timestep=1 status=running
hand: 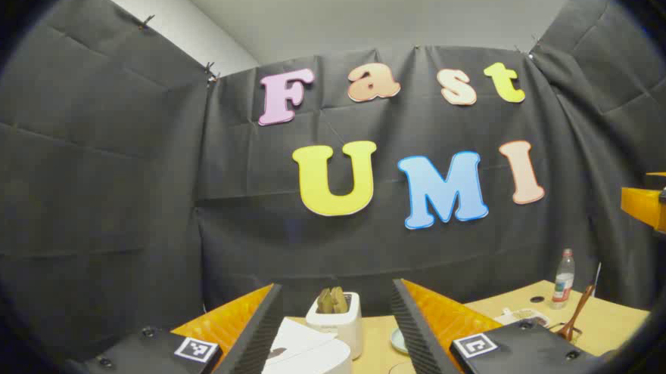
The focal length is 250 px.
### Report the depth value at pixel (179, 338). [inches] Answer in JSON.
{"estimate_in": 2.5}

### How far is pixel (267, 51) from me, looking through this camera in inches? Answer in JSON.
{"estimate_in": 106.3}

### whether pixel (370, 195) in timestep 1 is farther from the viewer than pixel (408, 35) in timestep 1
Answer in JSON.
{"estimate": false}

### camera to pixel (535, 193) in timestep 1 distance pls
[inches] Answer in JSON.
{"estimate_in": 29.1}

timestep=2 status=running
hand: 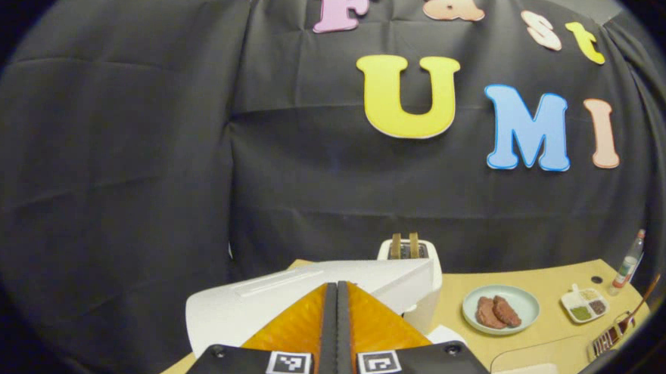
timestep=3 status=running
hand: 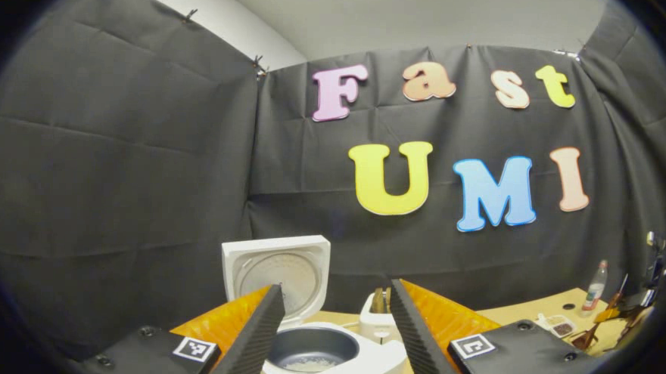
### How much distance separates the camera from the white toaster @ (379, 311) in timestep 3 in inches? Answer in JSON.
{"estimate_in": 24.0}

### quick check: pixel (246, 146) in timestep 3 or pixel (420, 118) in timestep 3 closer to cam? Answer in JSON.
{"estimate": "pixel (420, 118) in timestep 3"}

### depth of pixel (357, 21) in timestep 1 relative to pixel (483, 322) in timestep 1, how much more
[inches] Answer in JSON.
{"estimate_in": 80.4}

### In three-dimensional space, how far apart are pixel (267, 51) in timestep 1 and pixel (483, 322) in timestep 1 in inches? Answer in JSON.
{"estimate_in": 138.3}

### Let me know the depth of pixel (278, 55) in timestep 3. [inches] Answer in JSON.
{"estimate_in": 99.0}

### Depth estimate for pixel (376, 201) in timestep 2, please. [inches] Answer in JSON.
{"estimate_in": 30.5}

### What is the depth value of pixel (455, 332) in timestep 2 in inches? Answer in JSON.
{"estimate_in": 15.3}

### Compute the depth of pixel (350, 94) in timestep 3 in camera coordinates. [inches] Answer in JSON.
{"estimate_in": 43.8}

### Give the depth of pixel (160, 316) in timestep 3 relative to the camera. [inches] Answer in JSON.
{"estimate_in": 23.5}

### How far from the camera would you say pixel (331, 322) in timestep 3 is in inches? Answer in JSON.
{"estimate_in": 32.0}

